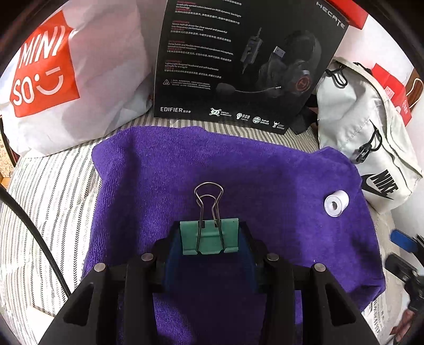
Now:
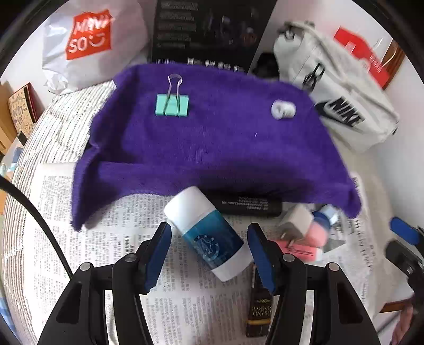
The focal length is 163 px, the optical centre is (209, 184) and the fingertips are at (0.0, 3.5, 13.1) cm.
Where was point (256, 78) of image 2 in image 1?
[305, 149]
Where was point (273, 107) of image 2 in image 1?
[328, 201]
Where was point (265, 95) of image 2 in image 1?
[316, 179]
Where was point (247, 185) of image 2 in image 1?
out of view
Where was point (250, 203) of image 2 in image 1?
out of view
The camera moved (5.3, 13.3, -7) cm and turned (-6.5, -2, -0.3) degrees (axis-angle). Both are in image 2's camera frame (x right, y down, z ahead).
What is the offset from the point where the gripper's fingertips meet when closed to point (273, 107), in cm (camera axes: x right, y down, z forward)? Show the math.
Same point in image 1: (328, 201)
Lens distortion: too large to triangulate
Depth by eye ≈ 23.6 cm
Right of the camera ≈ 10.8 cm
Down from the camera ≈ -12.8 cm
Offset = (right, down, depth) - fingertips = (10.8, -12.8, 23.6) - (0.0, 3.5, 13.1) = (10.8, -16.3, 10.5) cm
If I closed now, would that point be between the fingertips? no
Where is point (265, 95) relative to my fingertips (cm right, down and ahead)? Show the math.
Same point in image 1: (316, 179)
Lens distortion: too large to triangulate
Depth by eye ≈ 24.9 cm
Right of the camera ≈ 10.2 cm
Down from the camera ≈ -15.9 cm
Offset = (right, down, depth) - fingertips = (10.2, -15.9, 24.9) - (0.0, 3.5, 13.1) = (10.2, -19.4, 11.8) cm
If I closed now, would that point be between the fingertips? no
